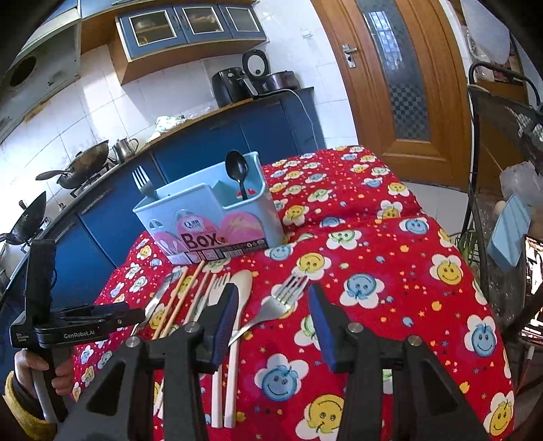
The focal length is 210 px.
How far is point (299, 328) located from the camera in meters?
0.16

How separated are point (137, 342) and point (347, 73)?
157.8 cm

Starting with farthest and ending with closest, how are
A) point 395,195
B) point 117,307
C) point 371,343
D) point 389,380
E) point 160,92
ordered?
point 160,92, point 395,195, point 117,307, point 389,380, point 371,343

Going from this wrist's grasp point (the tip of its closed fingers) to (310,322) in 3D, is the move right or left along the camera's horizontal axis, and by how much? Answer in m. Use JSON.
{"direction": "right", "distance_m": 0.031}

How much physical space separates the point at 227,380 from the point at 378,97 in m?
1.53

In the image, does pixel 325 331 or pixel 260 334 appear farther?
pixel 260 334

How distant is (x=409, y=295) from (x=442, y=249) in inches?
2.78

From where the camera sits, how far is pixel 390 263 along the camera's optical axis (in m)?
0.17

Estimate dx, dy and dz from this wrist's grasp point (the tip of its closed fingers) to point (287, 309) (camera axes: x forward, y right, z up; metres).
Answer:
(0.048, 0.013, -0.029)

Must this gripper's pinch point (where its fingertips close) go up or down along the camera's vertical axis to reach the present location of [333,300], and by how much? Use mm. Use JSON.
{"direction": "down", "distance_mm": 20}

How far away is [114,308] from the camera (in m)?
0.20

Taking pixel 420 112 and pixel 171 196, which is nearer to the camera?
pixel 171 196

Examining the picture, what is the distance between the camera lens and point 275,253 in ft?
0.80

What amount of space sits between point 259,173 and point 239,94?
1.18 metres

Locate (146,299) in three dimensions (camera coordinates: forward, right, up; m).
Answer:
(0.251, -0.182, -0.092)

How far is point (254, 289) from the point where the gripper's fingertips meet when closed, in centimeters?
8.4

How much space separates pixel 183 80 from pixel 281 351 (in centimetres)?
162.6

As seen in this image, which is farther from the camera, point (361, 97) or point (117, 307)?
point (361, 97)

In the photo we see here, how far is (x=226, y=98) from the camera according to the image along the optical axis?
1.10m

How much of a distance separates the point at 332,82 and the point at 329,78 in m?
0.04

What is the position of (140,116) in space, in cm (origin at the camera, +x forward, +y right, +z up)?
(95.2, -82.6, 74.5)

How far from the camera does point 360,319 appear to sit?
0.475ft

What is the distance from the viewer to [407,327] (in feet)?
0.40

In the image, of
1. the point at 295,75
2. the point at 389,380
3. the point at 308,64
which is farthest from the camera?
the point at 295,75

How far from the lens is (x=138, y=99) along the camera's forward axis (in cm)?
90.2

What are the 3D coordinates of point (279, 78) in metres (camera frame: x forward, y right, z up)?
(1.148, 0.048, 1.091)

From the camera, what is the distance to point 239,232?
0.25 metres
